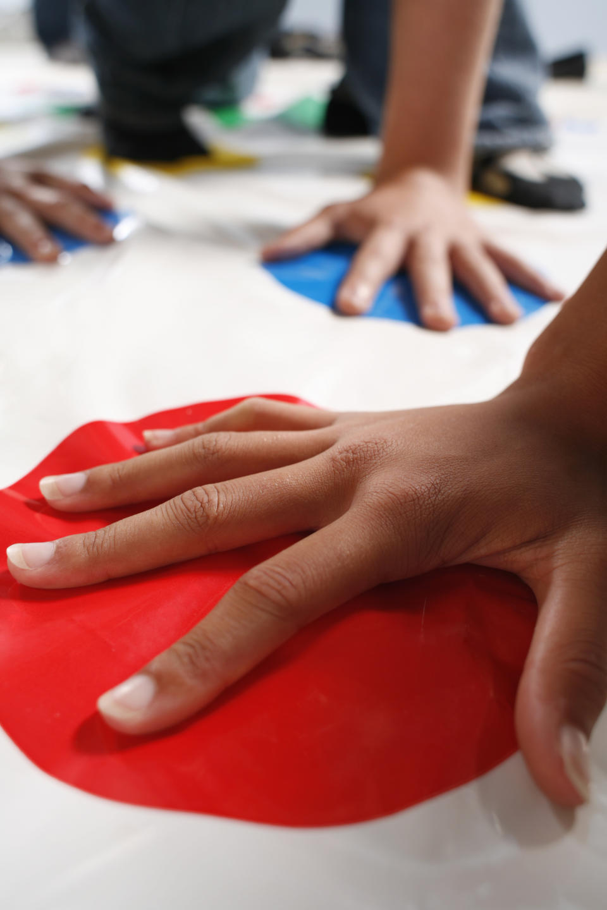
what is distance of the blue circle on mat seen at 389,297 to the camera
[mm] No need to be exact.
522 mm
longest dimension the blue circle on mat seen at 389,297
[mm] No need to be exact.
175 mm
